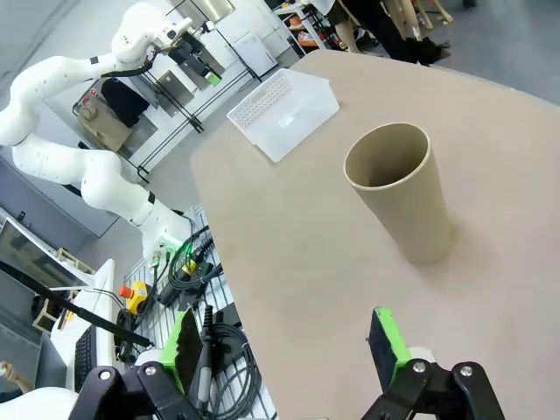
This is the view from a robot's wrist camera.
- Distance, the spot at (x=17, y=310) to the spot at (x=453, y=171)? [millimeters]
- approx. 3420 mm
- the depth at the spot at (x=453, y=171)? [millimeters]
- approx. 406 mm
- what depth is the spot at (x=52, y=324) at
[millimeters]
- approx. 2313 mm
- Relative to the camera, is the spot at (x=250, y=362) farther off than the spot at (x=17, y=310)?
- no
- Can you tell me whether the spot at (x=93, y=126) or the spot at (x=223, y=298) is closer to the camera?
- the spot at (x=223, y=298)
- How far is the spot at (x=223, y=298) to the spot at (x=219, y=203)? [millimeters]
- approx. 227 mm
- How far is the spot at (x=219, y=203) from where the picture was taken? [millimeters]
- approx. 727 mm
